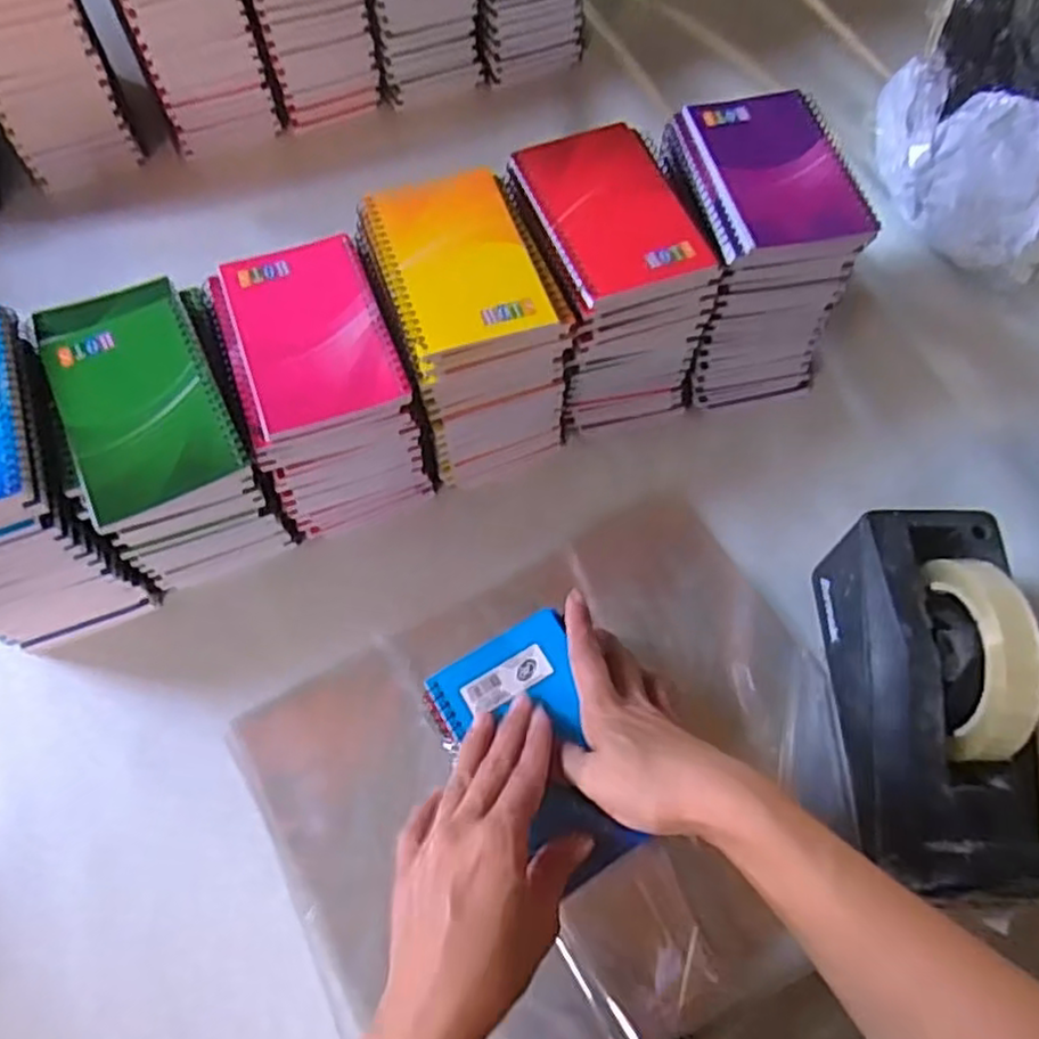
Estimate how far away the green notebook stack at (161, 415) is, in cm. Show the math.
Opposite edges: (86, 299), (210, 576)
Actual span ≈ 18.8 cm
Apparent span = √((210 − 86)² + (576 − 299)²) = 303 px
Focal length ≈ 780 px
Distance from the camera = focal length × actual span / apparent span = 780 × 18.8 / 303 = 48.4 cm
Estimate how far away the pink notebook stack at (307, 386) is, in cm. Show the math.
Opposite edges: (284, 249), (357, 521)
Actual span ≈ 18.1 cm
Apparent span = √((357 − 284)² + (521 − 249)²) = 282 px
Distance from the camera = focal length × actual span / apparent span = 780 × 18.1 / 282 = 50.1 cm
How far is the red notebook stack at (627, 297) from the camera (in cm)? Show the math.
Opposite edges: (591, 128), (660, 414)
Actual span ≈ 20.1 cm
Apparent span = √((660 − 591)² + (414 − 128)²) = 294 px
Distance from the camera = focal length × actual span / apparent span = 780 × 20.1 / 294 = 53.3 cm
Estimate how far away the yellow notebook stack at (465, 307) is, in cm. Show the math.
Opposite edges: (433, 180), (525, 460)
Actual span ≈ 19.4 cm
Apparent span = √((525 − 433)² + (460 − 180)²) = 295 px
Distance from the camera = focal length × actual span / apparent span = 780 × 19.4 / 295 = 51.3 cm
